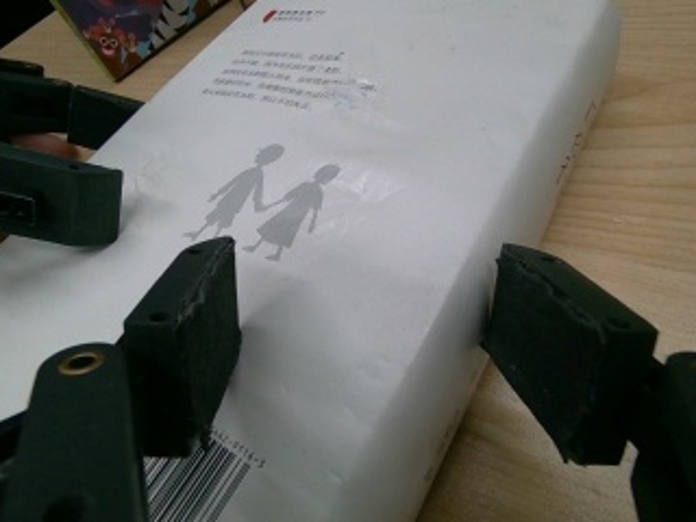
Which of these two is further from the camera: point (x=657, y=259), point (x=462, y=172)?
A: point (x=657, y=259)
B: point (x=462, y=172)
A
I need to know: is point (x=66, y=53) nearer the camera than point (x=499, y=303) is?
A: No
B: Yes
A
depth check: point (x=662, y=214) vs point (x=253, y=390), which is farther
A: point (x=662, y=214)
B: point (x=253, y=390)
A
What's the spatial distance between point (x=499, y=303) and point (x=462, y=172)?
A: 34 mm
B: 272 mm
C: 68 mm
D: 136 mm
A
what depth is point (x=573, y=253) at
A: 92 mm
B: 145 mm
B
